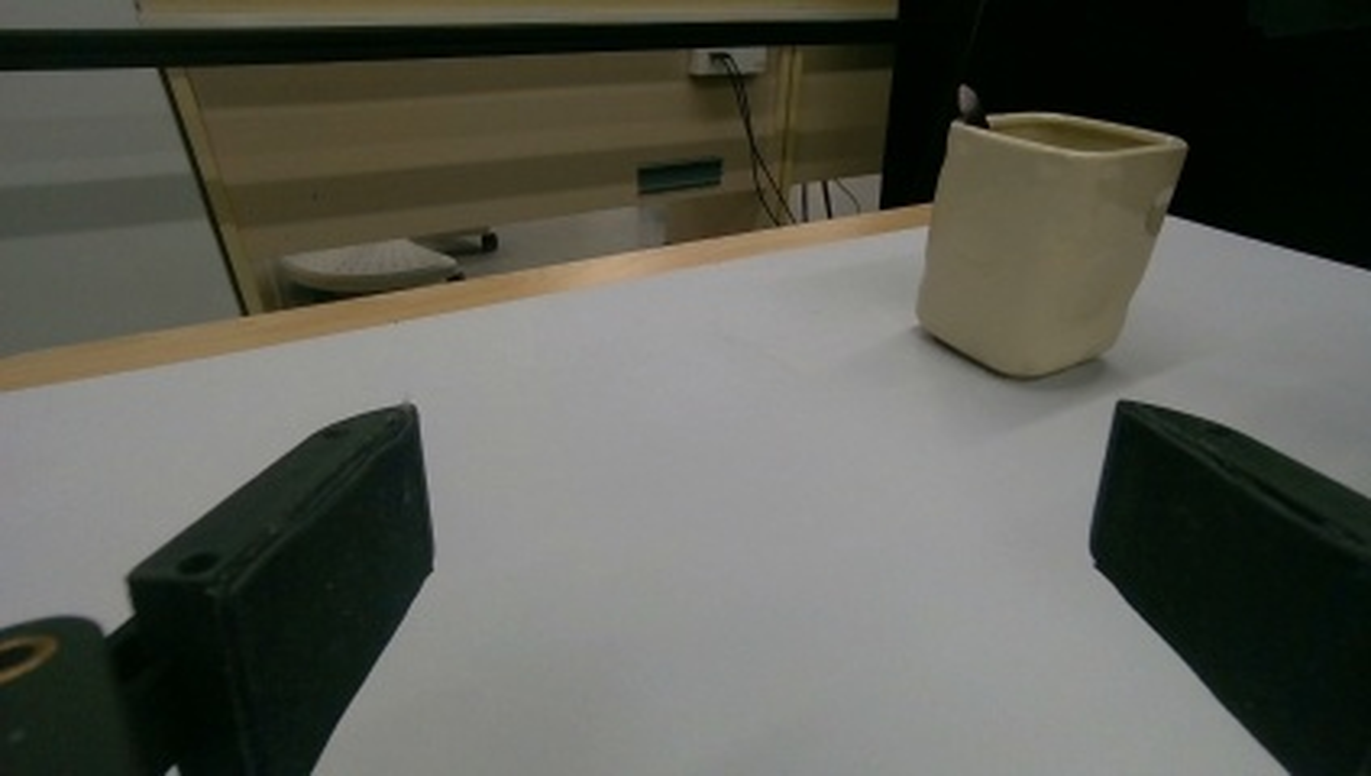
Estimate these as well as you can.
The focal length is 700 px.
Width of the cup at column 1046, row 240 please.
10 cm
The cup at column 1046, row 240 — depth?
30 cm
